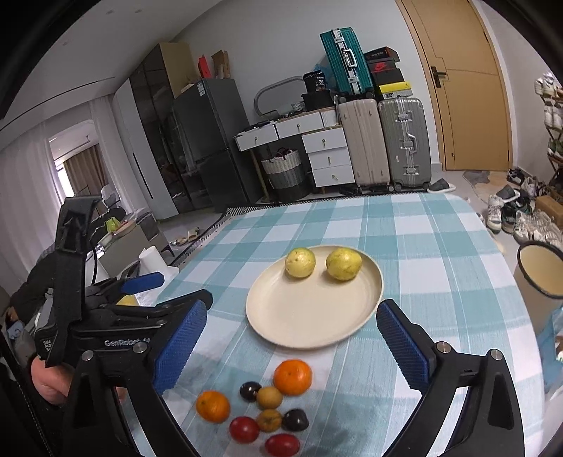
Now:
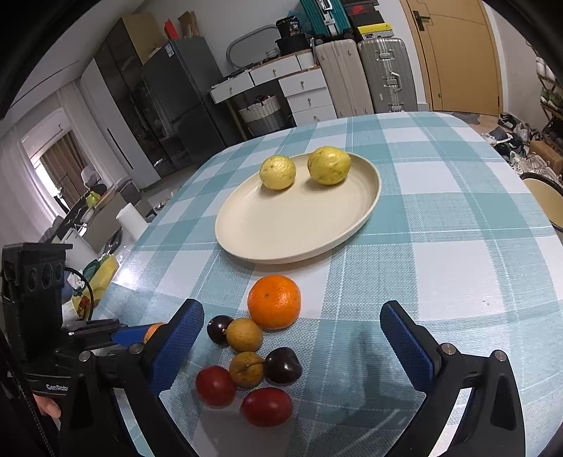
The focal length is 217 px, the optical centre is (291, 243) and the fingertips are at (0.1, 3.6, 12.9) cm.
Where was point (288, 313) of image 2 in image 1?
[302, 386]
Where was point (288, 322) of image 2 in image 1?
[302, 392]
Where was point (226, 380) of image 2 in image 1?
[254, 427]
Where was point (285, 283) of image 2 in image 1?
[303, 366]
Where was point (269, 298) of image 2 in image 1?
[290, 376]
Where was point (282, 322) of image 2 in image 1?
[297, 391]
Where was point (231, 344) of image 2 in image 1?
[260, 403]
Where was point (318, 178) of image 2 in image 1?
[334, 275]
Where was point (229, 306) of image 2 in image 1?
[255, 373]
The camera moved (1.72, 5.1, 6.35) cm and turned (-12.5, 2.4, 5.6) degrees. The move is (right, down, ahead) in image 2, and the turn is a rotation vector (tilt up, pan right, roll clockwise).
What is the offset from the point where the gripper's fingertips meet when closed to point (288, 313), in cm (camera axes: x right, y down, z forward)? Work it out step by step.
Match in image 1: (302, 386)
Lens distortion: too large to triangulate
Depth by eye ≈ 14.4 cm
Right of the camera ≈ -0.2 cm
Down from the camera ≈ 4.8 cm
From the fingertips = (right, down, depth) − fingertips = (-0.2, 4.8, 14.4) − (0.1, 3.6, 12.9) = (-0.3, 1.2, 1.5) cm
If I closed now, would that point be between the fingertips? maybe
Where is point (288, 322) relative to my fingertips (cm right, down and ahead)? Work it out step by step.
Match in image 1: (302, 392)
Lens distortion: too large to triangulate
Depth by eye ≈ 14.5 cm
Right of the camera ≈ -0.2 cm
Down from the camera ≈ 5.5 cm
From the fingertips = (right, down, depth) − fingertips = (-0.2, 5.5, 14.5) − (0.1, 3.6, 12.9) = (-0.3, 1.9, 1.6) cm
If I closed now, would that point be between the fingertips? no
